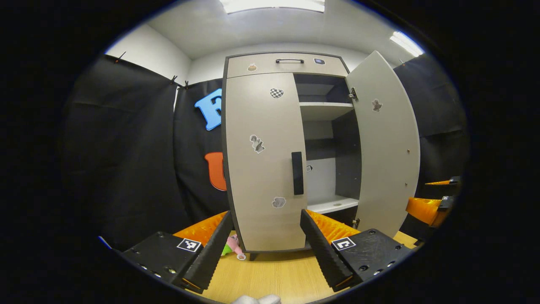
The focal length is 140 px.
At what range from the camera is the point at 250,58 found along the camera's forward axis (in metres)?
0.41

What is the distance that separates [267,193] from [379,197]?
377 millimetres

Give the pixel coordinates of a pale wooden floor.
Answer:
(270, 270)

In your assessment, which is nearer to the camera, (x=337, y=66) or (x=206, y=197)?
(x=337, y=66)

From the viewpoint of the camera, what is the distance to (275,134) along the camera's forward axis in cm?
40.9

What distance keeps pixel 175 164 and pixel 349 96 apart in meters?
1.16

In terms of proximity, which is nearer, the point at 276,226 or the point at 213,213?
the point at 276,226

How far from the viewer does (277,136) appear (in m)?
0.41

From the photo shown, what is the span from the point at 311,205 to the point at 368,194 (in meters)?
0.28

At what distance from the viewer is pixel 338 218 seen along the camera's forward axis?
0.58m

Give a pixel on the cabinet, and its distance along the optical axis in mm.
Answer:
(287, 63), 412 mm

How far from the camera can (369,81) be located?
282mm

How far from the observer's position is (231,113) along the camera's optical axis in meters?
0.41

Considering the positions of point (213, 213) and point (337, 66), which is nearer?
point (337, 66)

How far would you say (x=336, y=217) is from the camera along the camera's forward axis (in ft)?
1.94

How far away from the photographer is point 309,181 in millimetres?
687

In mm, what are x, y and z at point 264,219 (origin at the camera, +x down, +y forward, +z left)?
(252, 413, 13)

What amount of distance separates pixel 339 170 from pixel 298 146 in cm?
37.9

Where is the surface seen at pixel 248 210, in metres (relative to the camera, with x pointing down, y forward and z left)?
(0.212, 0.412, 0.065)
